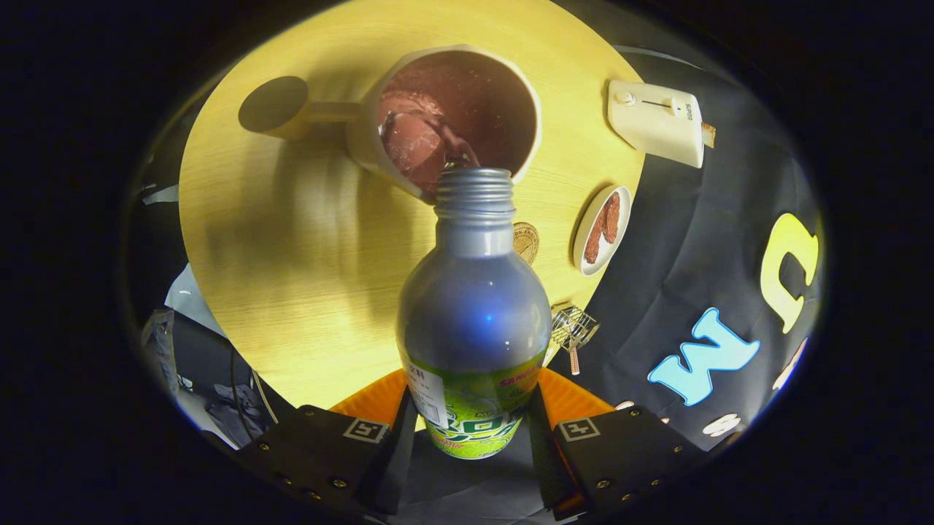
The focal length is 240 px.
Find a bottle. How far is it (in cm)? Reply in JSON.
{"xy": [475, 310], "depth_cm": 7.4}
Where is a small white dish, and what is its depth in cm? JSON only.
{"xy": [588, 268], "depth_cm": 41.3}
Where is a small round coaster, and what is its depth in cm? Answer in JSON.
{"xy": [523, 230], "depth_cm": 28.8}
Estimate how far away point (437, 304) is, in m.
0.076
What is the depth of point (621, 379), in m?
0.600
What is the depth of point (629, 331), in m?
0.581
